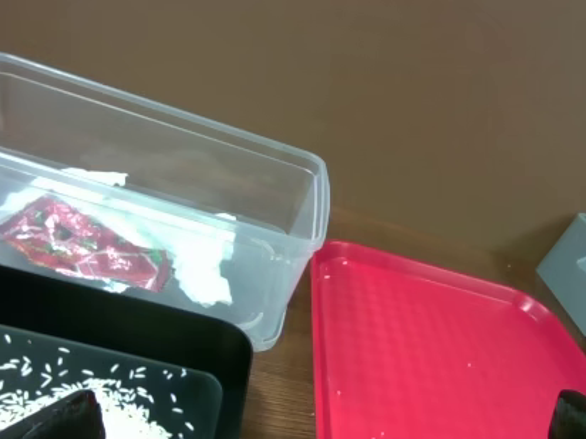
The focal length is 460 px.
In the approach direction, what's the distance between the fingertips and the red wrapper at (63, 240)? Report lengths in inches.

About 8.6 in, forward only.

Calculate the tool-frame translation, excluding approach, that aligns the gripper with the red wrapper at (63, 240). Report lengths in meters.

You'd move 0.186 m left and 0.062 m down.

